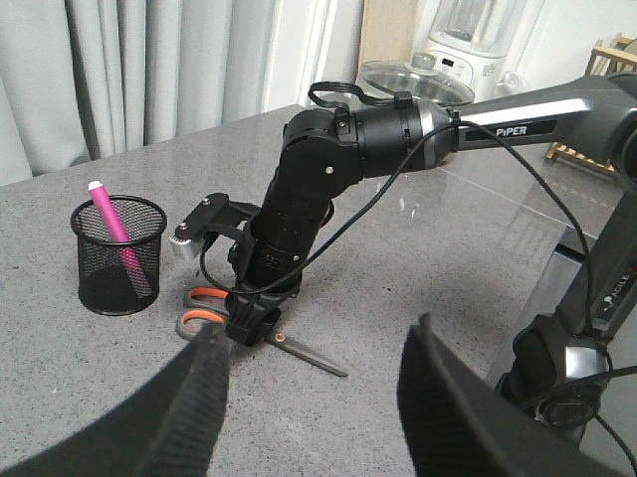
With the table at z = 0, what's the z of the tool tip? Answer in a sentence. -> The fingertips are 31.2 cm off the table.
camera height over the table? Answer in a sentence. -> The lens's height over the table is 40.2 cm.
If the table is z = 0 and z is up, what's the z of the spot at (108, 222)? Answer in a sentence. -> The spot at (108, 222) is 8.7 cm above the table.
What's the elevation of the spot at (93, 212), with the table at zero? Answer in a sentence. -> Relative to the table, the height of the spot at (93, 212) is 9.0 cm.
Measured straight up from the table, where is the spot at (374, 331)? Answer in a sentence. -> Measured up from the table, the spot at (374, 331) is at 0.0 cm.
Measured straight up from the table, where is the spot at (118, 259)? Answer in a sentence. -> The spot at (118, 259) is 7.6 cm above the table.
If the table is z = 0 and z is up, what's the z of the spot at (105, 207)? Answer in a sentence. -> Relative to the table, the height of the spot at (105, 207) is 10.6 cm.
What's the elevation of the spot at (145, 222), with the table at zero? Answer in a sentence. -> The spot at (145, 222) is 8.1 cm above the table.
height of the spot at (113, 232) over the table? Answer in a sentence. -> Relative to the table, the height of the spot at (113, 232) is 7.8 cm.
